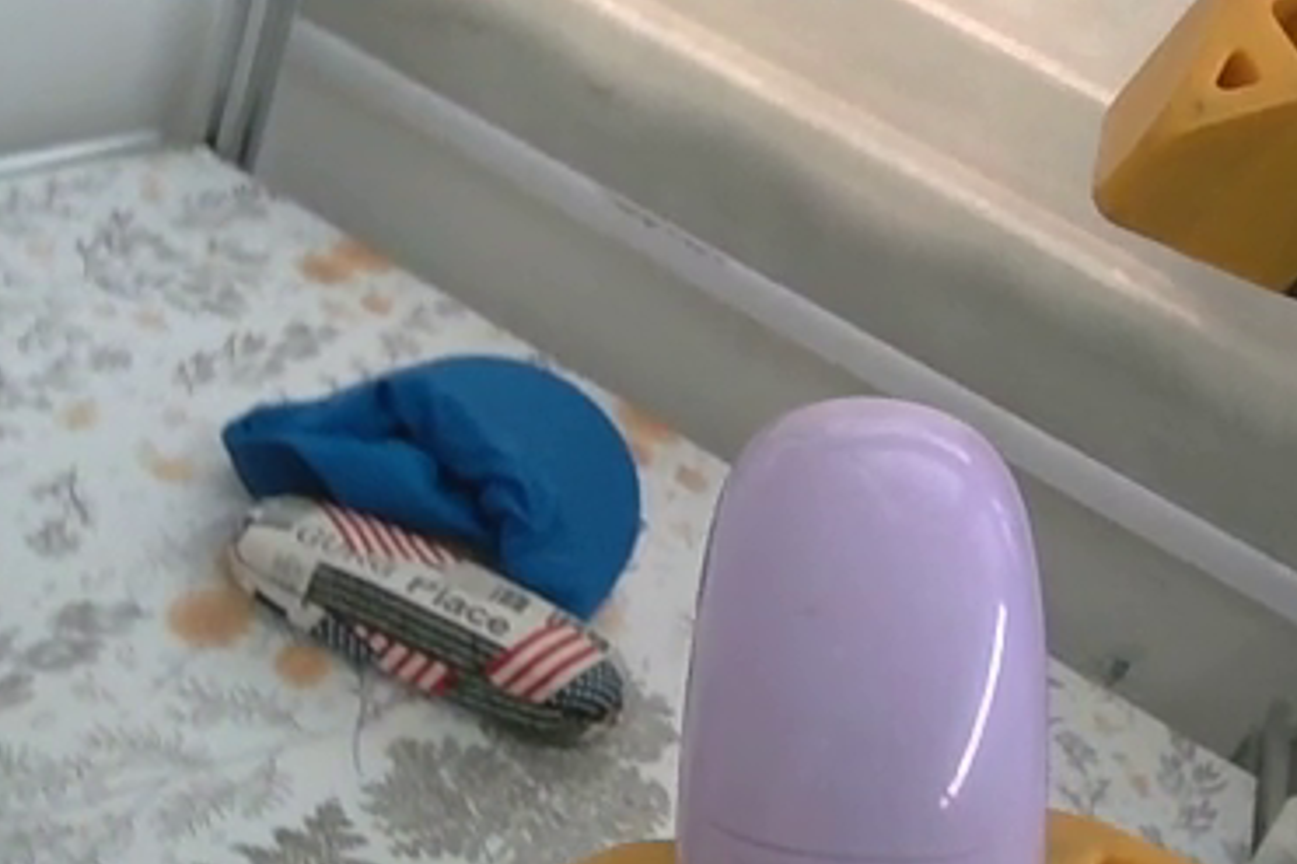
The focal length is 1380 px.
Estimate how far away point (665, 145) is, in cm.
84.7
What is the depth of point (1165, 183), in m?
0.161
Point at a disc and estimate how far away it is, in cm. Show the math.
Position in the image: (865, 743)
Edge pixels: (676, 802), (1047, 802)
Span in the image = 1047 - 676 = 371 px
True span: about 2.0 cm
Depth = focal length * true span / span in the image = 1380 * 2.0 / 371 = 7.4 cm
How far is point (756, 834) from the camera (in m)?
0.069
